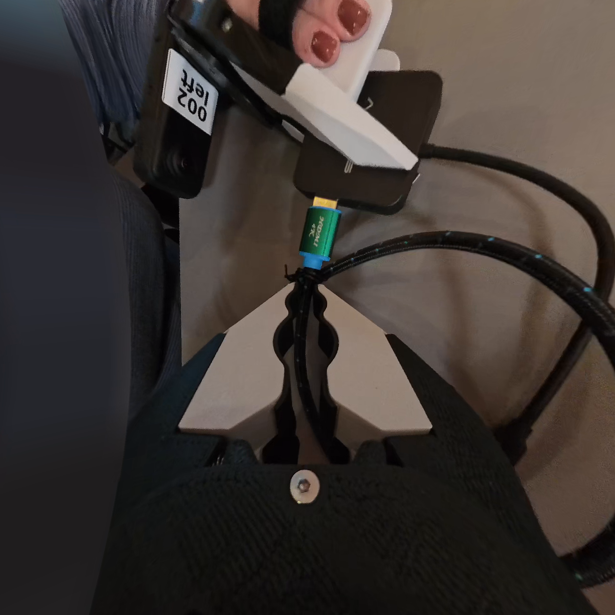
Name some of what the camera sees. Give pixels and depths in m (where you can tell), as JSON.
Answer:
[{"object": "braided black HDMI cable", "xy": [302, 349]}, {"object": "grey table", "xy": [466, 316], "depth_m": 0.128}, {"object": "switch", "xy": [378, 189], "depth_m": 0.124}]

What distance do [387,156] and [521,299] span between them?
0.292 ft

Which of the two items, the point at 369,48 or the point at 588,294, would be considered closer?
the point at 588,294

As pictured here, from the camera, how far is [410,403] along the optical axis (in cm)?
7.0

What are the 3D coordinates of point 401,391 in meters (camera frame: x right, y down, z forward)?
(0.027, 0.024, 0.074)

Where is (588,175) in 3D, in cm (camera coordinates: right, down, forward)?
(12.4, -5.8, 11.4)

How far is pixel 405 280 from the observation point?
146 mm

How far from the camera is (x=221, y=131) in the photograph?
26.4cm

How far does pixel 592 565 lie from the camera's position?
3.41 inches

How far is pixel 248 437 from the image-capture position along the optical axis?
66 mm

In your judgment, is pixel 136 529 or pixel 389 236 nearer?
pixel 136 529

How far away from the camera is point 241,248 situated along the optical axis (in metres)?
0.218

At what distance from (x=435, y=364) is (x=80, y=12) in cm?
43.7

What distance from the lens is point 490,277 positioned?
12.6cm

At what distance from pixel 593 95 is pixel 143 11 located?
367 mm

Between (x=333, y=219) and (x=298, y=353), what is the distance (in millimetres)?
76

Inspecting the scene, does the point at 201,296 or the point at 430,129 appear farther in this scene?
the point at 201,296

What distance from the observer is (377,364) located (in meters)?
0.083
